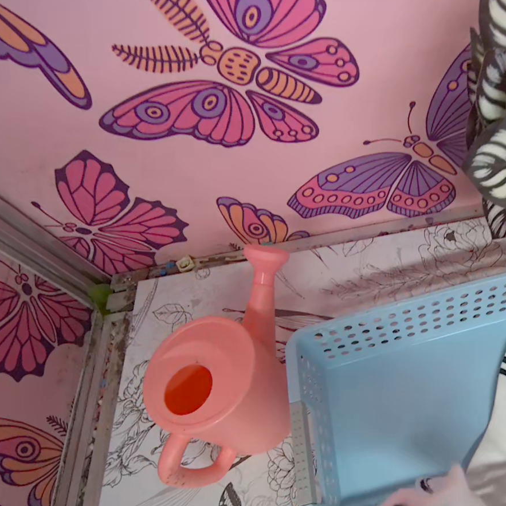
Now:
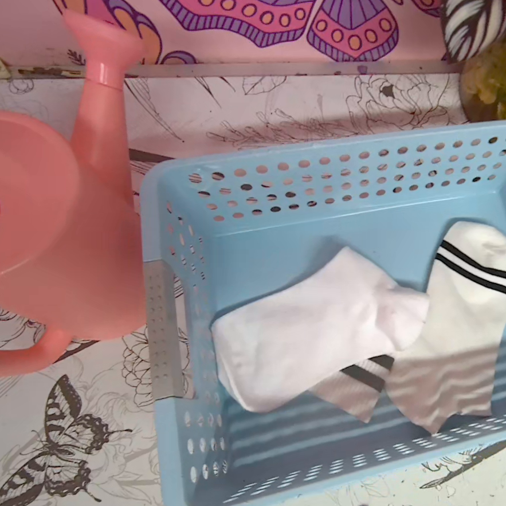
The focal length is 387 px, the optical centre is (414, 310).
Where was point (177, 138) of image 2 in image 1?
[300, 296]
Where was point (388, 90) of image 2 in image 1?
[451, 235]
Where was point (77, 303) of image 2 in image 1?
[247, 434]
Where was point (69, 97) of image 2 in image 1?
[231, 277]
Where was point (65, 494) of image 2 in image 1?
out of view
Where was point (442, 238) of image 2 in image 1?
[503, 354]
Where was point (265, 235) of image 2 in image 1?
[363, 364]
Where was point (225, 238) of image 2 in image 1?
[336, 369]
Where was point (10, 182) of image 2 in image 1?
[218, 362]
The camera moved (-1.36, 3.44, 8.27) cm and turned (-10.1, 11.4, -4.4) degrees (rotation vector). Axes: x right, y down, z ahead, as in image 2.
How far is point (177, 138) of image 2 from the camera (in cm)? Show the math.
Same point in image 1: (300, 296)
Lens distortion: small, but non-square pixels can throw off triangulation
Estimated depth ≈ 35.1 cm
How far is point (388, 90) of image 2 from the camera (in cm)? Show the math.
Same point in image 1: (451, 235)
Lens distortion: small, but non-square pixels can throw off triangulation
Estimated depth ≈ 39.7 cm
